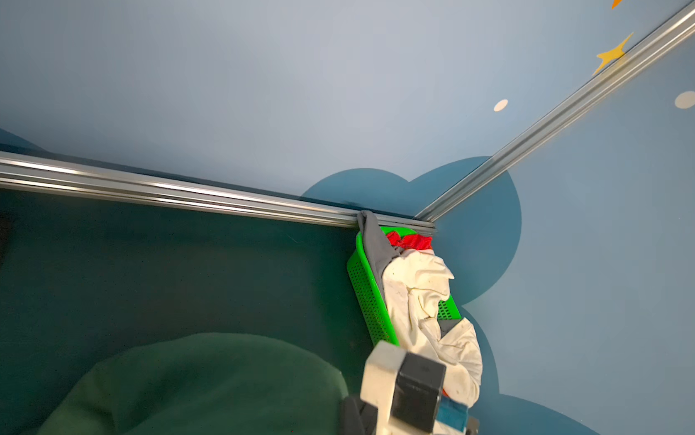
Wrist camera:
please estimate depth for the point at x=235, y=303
46cm.
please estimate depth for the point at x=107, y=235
39cm.
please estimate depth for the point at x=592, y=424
54cm.
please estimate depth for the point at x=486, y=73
48cm.
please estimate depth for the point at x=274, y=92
39cm.
